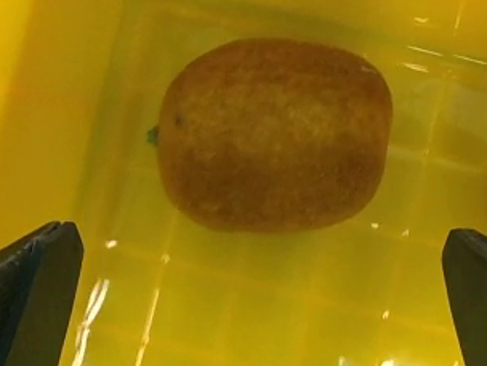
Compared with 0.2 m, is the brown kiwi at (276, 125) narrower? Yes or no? Yes.
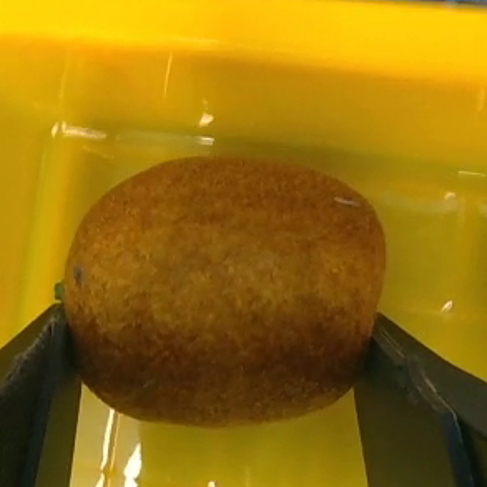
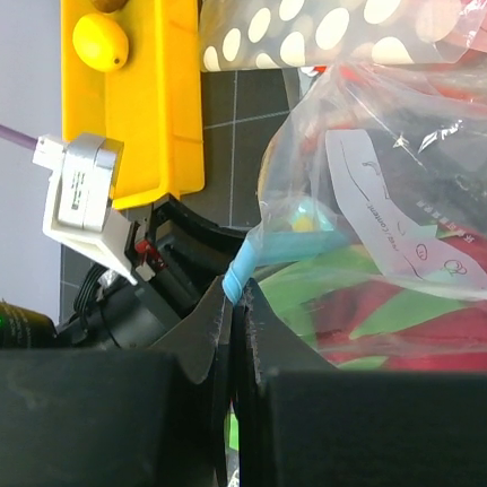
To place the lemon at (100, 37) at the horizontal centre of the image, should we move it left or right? right
